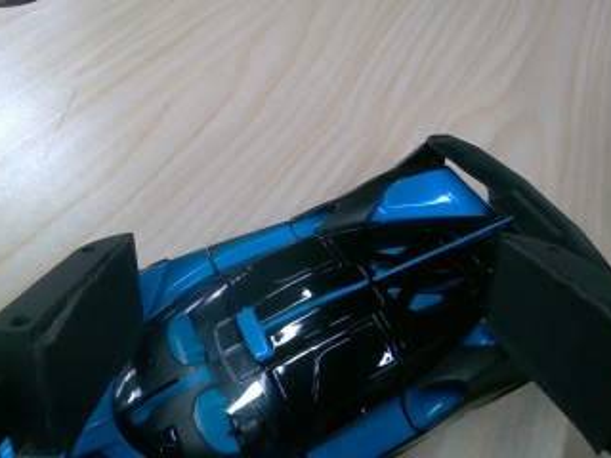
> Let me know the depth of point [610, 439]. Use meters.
0.065 m
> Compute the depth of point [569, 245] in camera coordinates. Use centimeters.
10.8 cm
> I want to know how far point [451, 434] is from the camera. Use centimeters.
11.2 cm
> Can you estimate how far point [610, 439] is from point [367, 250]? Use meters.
0.054 m
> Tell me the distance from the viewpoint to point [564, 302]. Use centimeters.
7.1 cm
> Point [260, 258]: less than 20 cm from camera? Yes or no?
yes
